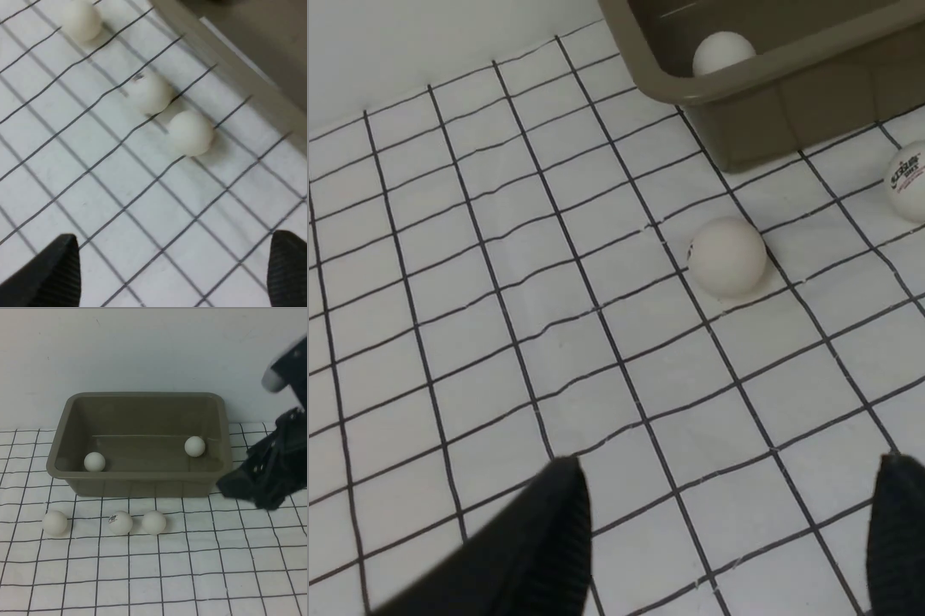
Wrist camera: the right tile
Does the plain ball at (726, 256) surpass 3 centimetres in width? Return a boolean.
Answer:
True
The box at (845, 94) is how far from the camera? Tell me briefly.
Answer:
Somewhere near 41.4 centimetres.
camera to the plain ball at (726, 256) distance pls
Tell me briefly.
Answer:
37.6 centimetres.
